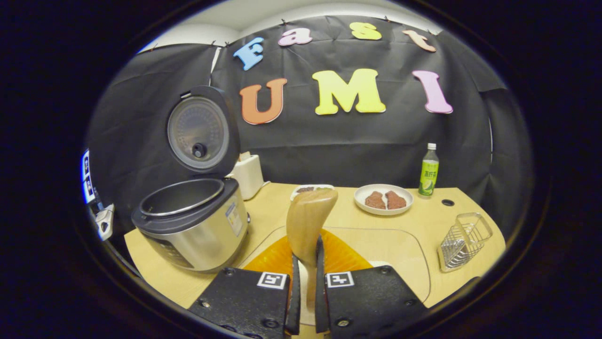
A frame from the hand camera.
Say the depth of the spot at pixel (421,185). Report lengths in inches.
17.1in
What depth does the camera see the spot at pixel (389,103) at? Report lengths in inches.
22.6in
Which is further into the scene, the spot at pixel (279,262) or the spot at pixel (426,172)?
The spot at pixel (426,172)
